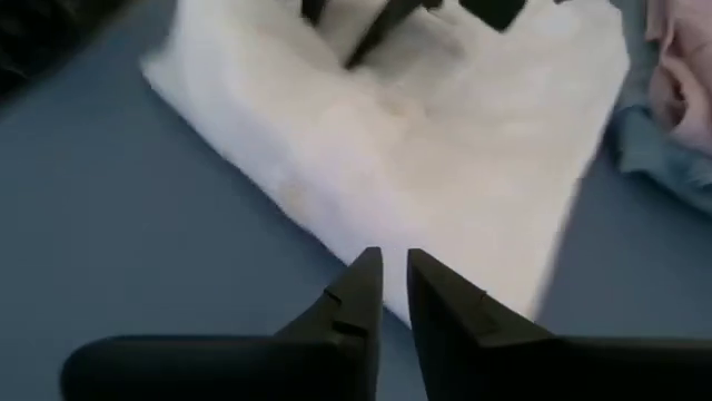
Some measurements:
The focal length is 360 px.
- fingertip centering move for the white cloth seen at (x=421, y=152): 3.2 cm right / 0.3 cm up
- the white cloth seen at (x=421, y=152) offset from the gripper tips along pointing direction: 13.9 cm
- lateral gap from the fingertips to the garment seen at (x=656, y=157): 24.4 cm right
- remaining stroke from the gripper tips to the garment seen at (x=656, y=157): 20.1 cm
